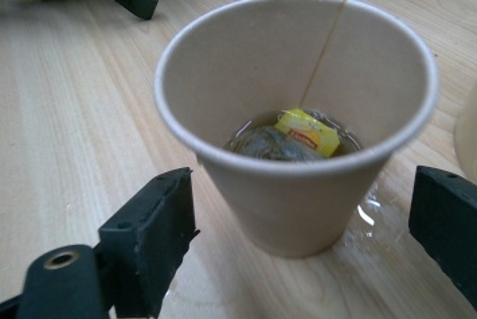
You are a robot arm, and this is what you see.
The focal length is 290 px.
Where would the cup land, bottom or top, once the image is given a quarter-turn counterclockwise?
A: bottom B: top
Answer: B
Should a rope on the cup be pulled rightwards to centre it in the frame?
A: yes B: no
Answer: B
